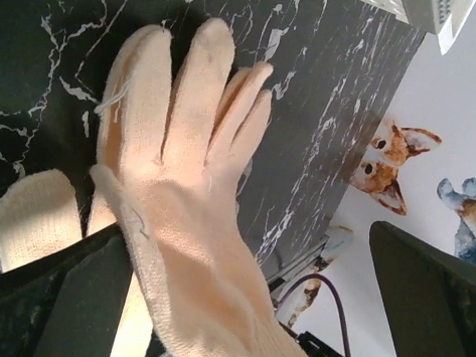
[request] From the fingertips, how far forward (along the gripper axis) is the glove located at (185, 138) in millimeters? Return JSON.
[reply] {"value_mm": 45}
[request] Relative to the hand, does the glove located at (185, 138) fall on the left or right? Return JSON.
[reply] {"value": "left"}
